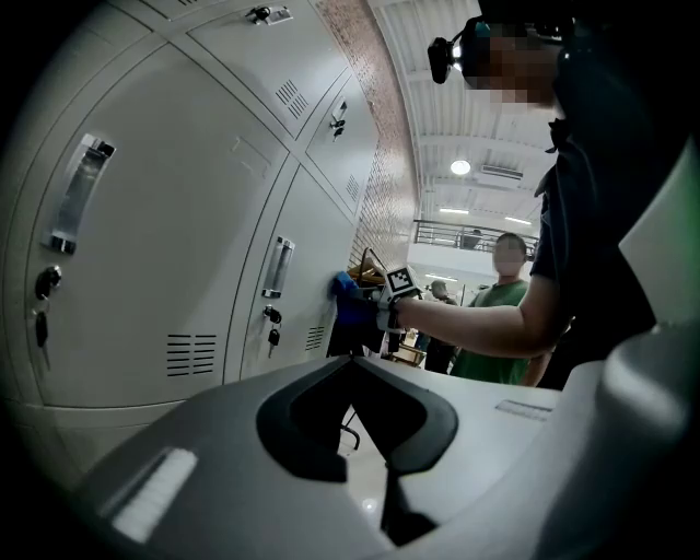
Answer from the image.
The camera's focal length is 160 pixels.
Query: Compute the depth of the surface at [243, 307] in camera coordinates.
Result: ~22.7 centimetres
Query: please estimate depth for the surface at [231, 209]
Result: ~18.7 centimetres
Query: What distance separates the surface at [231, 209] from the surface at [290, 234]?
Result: ~11.6 centimetres
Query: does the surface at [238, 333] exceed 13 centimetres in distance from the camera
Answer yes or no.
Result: yes
